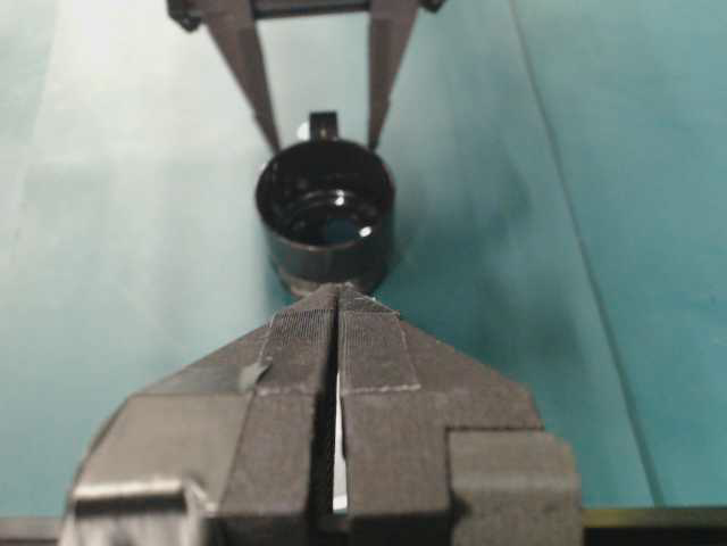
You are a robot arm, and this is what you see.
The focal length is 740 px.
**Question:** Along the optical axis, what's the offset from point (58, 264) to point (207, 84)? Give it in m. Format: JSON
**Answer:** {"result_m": 0.078}

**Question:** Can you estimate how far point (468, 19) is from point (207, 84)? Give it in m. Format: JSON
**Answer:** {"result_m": 0.197}

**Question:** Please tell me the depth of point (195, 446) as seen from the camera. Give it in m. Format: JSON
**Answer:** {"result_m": 0.077}

